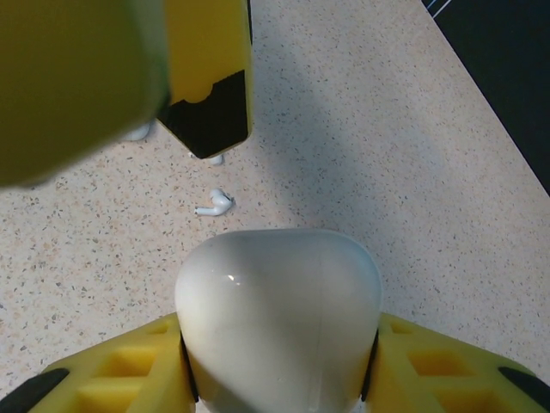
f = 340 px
### Depth reading at the closed white charging case @ (279,301) (metres)?
0.061 m

### Distance, the surface at (416,356) to the surface at (516,307) (metres)?
0.429 m

### Tell me whether the surface at (336,202) is closer to the camera than the surface at (375,87).
yes

